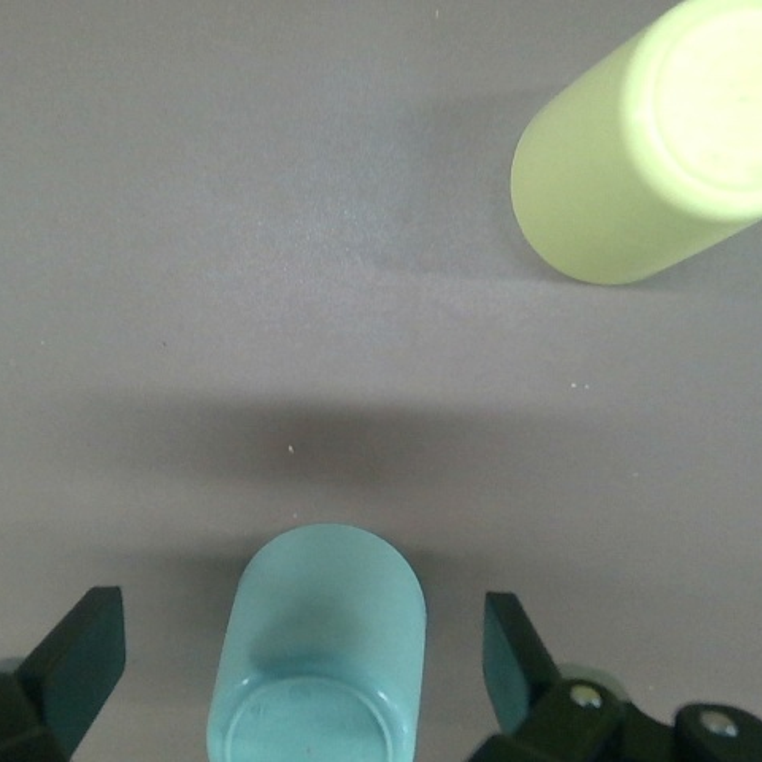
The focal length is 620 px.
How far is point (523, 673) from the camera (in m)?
0.12
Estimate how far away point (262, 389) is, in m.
0.24
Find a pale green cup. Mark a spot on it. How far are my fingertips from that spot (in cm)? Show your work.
Where the fingertips would meet: pixel (309, 607), depth ≈ 16.4 cm
Pale green cup: pixel (715, 118), depth ≈ 14.7 cm
Forward = object depth - fingertip depth = 14.7 - 16.4 = -1.7 cm
Right of the fingertips ≈ 9.9 cm
Down from the fingertips ≈ -12.4 cm
Total distance = sqrt(forward^2 + right^2 + down^2) = sqrt((-1.7)^2 + 9.9^2 + (-12.4)^2) = 16.0 cm
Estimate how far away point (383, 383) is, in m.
0.23
